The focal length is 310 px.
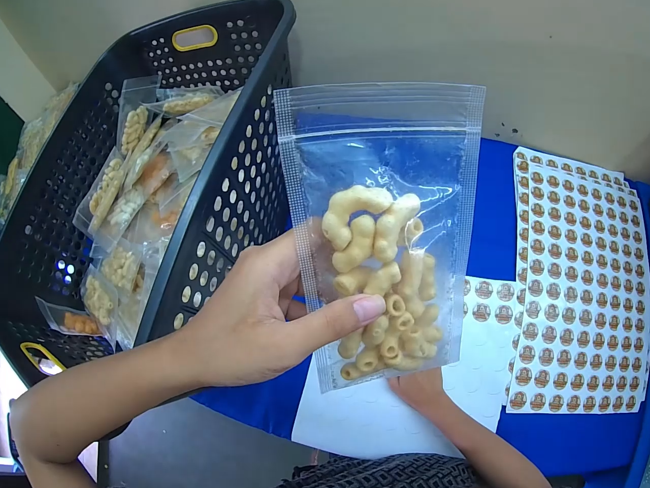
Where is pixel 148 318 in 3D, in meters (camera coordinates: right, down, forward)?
(-0.127, 0.053, 0.193)

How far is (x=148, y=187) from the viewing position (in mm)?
460

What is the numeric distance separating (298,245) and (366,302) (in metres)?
0.042

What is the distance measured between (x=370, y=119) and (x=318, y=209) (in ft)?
0.157

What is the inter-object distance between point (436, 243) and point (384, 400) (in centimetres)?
36.1

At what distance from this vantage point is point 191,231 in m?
0.230

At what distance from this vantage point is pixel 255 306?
139mm

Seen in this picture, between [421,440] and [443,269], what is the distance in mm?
372

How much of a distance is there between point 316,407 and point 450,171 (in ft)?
1.385

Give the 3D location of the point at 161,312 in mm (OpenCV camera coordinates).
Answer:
(-119, 49, 199)

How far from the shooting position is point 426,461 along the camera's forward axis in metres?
0.320

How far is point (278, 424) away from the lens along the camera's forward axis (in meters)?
0.441

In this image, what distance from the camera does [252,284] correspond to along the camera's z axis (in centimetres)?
14.1

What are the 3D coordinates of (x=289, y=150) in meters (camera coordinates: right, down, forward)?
(-0.016, -0.042, 0.135)

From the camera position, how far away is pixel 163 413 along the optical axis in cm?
117.8

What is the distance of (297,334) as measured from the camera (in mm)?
136

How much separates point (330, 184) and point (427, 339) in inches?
4.17

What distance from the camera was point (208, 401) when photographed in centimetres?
47.6
